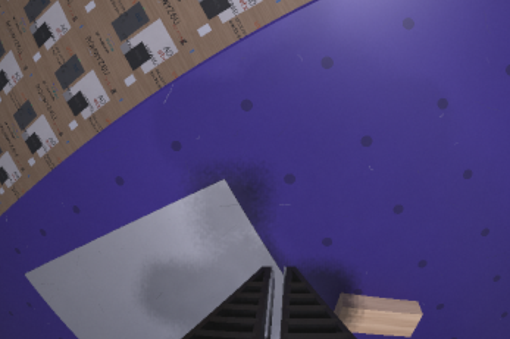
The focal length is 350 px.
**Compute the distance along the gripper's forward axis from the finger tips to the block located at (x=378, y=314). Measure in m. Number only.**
0.092

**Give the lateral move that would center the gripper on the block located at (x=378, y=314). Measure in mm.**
right: 70

